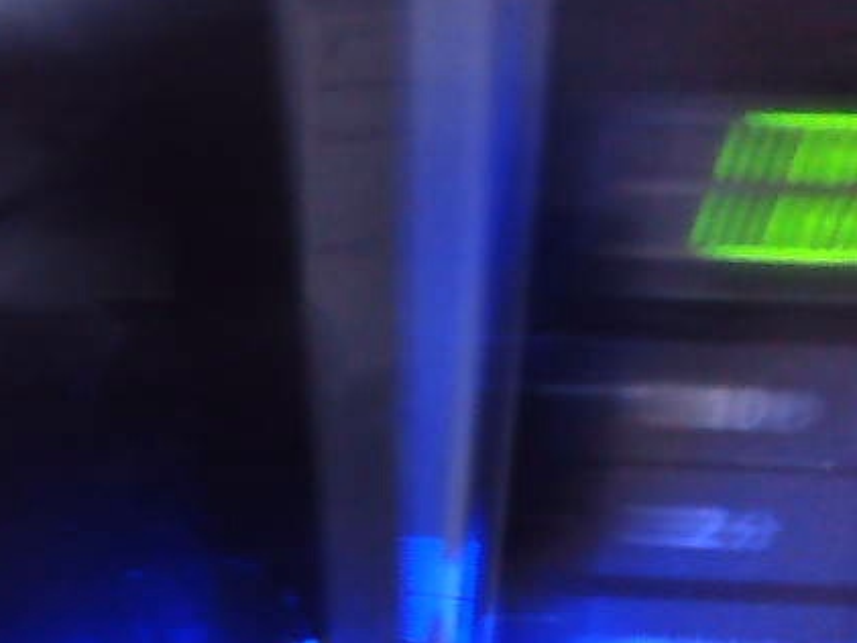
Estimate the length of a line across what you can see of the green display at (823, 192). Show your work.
Real size ≈ 1.4 cm
Edge pixels: (822, 264), (825, 110)
Size in pixels = sqrt((825 - 822)^2 + (264 - 110)^2) = 154 px
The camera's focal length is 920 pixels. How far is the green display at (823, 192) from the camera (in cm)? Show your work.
Depth = focal length * real size / size in pixels = 920 * 1.4 / 154 = 8.4 cm
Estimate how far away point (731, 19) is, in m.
0.08
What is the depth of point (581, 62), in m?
0.08
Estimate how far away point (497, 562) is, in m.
0.10
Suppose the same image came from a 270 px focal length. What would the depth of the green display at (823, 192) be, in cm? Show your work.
Depth = focal length * real size / size in pixels = 270 * 1.4 / 154 = 2.5 cm
